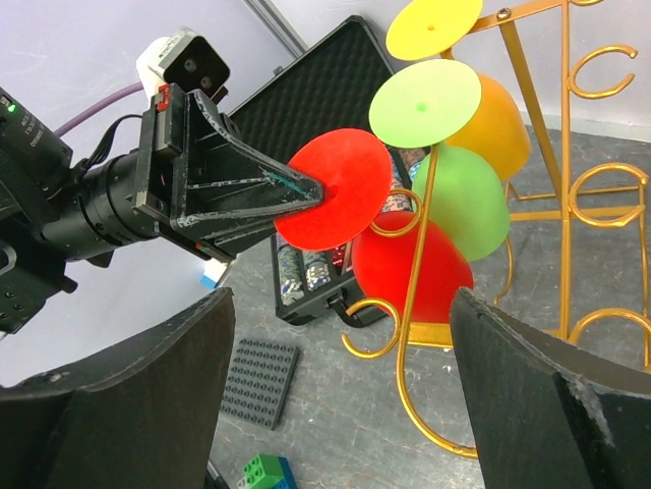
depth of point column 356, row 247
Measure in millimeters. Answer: 307 millimeters
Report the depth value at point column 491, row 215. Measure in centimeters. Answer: 34.5 centimeters
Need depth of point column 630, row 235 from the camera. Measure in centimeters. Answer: 49.3 centimeters
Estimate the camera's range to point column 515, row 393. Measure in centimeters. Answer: 9.1 centimeters
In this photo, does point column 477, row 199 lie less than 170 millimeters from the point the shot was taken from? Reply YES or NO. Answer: NO
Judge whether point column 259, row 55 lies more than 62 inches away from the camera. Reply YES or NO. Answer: NO
